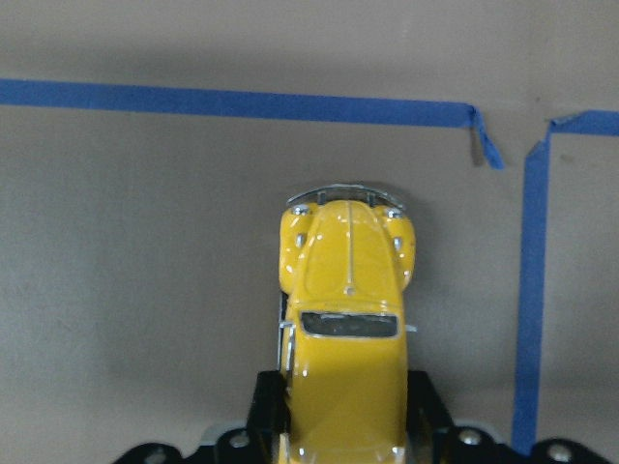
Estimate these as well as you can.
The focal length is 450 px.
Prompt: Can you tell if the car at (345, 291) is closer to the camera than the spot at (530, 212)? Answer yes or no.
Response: yes

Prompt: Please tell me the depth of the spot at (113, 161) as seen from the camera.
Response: Somewhere near 0.178 m.

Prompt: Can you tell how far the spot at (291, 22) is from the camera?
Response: I'd estimate 0.179 m.

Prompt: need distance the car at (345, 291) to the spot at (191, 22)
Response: Just about 0.123 m.

